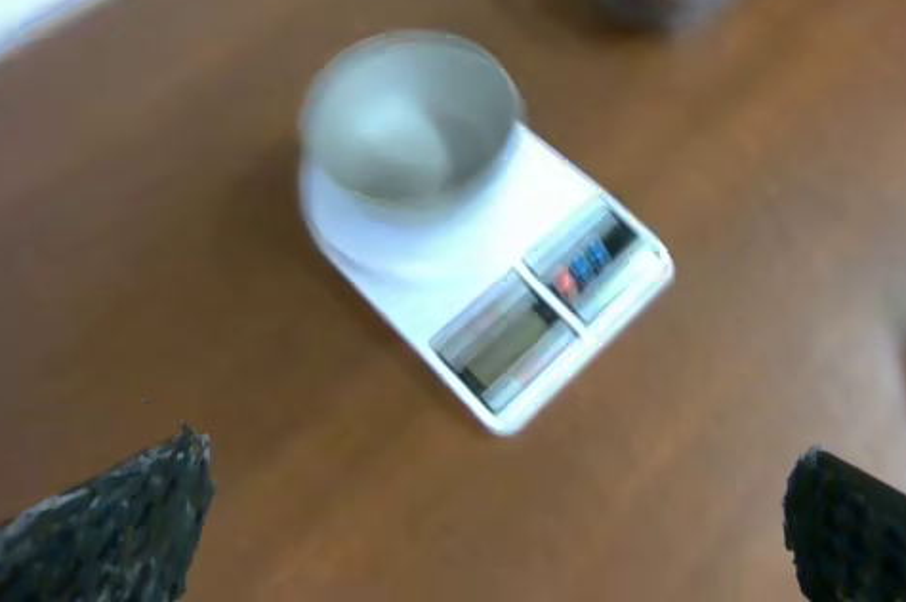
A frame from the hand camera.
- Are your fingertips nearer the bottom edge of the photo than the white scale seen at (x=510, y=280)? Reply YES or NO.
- YES
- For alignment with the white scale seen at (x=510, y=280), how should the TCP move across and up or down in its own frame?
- right: 0.001 m, then down: 0.101 m
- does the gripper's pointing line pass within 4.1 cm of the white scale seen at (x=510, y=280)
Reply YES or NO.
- NO
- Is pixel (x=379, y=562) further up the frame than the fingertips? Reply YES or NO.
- NO
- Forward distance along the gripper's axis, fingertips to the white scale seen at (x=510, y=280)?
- about 0.254 m
